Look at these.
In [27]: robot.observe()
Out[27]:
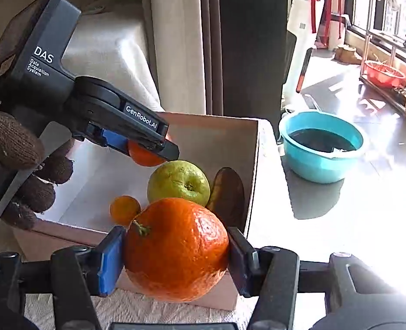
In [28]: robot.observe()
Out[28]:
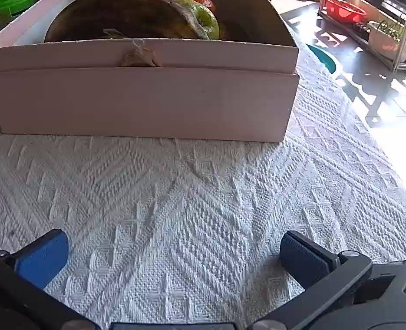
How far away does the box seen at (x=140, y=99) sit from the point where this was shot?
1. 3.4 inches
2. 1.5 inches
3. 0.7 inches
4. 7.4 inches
4
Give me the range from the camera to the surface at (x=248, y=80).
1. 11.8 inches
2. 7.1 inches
2
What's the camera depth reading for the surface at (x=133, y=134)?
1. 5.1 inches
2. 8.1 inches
2
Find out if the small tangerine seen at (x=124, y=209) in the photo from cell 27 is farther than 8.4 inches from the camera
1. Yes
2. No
1
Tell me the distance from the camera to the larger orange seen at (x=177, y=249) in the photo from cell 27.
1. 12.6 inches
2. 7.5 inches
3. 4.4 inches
3
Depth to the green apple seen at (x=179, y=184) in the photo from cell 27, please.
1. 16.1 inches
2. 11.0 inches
2
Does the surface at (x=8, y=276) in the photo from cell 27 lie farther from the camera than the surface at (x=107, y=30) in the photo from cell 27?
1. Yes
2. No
2
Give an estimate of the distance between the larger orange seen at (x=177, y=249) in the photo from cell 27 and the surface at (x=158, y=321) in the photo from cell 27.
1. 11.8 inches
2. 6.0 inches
2
